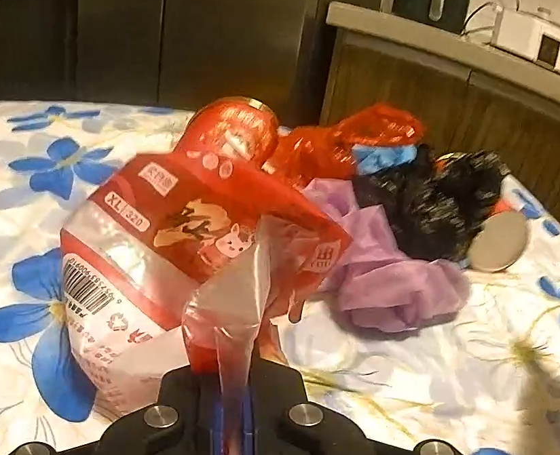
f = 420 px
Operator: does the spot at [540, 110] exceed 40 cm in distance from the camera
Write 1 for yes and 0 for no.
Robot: 1
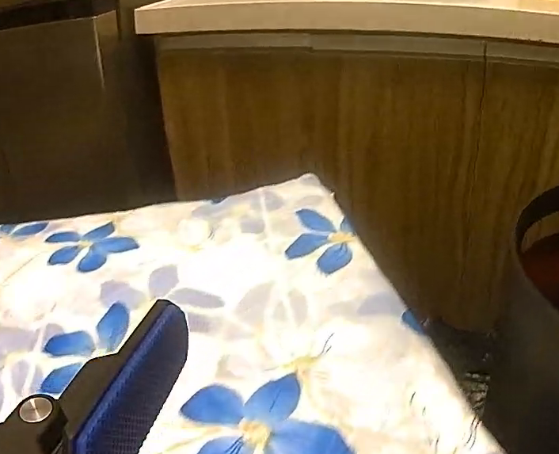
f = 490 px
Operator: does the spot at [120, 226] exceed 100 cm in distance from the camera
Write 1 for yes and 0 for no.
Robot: 0
